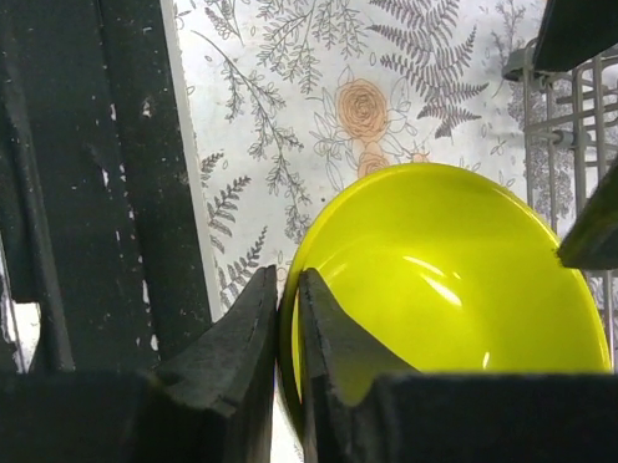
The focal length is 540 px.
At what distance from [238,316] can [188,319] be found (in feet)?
0.59

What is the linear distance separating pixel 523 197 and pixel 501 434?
1.340 feet

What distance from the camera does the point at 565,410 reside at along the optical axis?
0.03m

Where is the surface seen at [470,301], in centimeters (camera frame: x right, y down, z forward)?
(6.0, 2.6, 20.4)

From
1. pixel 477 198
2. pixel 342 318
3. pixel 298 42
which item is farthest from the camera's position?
pixel 298 42

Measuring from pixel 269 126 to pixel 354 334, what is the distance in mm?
222

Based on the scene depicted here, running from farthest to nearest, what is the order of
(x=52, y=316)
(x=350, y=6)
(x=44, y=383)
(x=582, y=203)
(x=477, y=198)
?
(x=582, y=203), (x=350, y=6), (x=52, y=316), (x=477, y=198), (x=44, y=383)

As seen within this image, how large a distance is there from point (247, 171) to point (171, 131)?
46 millimetres

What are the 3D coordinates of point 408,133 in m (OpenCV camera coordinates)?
(0.065, -0.065, 0.355)

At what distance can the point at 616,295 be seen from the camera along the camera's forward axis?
1.517 ft

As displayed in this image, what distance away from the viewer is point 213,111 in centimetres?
28.6

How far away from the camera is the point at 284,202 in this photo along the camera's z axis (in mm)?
305

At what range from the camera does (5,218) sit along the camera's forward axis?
231 mm

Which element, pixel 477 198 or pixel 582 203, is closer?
pixel 477 198

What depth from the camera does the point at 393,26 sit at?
35.3 cm

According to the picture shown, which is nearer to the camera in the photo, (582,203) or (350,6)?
(350,6)

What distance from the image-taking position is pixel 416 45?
1.191 ft

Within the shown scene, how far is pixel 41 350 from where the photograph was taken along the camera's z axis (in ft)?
0.78

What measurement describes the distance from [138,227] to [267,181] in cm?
7.5

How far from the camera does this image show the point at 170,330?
272 mm

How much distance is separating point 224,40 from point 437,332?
0.19m

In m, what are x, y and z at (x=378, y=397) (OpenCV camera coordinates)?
(0.004, 0.010, 0.034)

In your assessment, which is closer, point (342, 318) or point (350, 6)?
point (342, 318)
